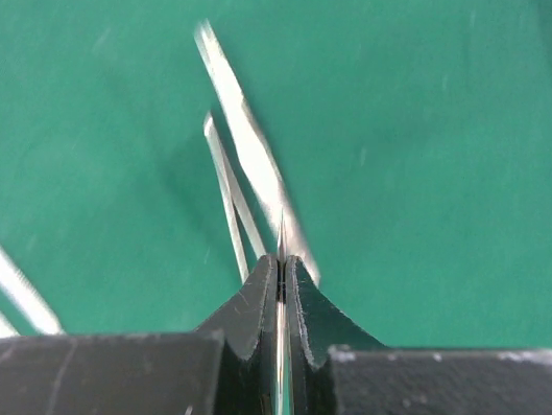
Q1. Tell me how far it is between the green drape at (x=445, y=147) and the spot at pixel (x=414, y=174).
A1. 1.7 centimeters

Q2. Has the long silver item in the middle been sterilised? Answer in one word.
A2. Unknown

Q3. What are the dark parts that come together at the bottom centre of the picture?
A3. The gripper's jaws

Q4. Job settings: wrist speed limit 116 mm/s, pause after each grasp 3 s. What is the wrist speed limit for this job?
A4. The wrist speed limit is 116 mm/s.

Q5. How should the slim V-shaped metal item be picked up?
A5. Gently, without bending its arms

